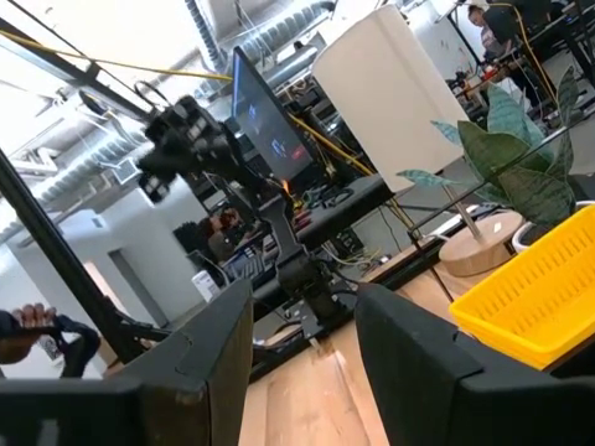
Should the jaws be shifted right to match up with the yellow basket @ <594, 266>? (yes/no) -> yes
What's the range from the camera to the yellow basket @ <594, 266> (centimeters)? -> The camera is separated from the yellow basket @ <594, 266> by 32.9 cm.
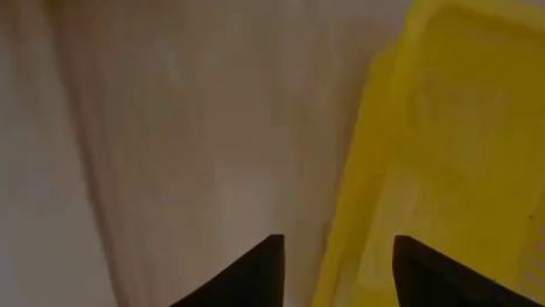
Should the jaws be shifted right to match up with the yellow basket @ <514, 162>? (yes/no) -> yes
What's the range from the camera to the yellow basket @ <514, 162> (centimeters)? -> The camera is separated from the yellow basket @ <514, 162> by 15.5 cm.
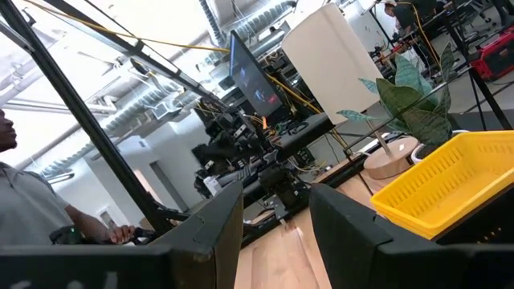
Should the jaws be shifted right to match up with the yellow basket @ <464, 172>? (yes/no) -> yes
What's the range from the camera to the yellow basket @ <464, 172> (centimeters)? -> The camera is separated from the yellow basket @ <464, 172> by 32.8 cm.
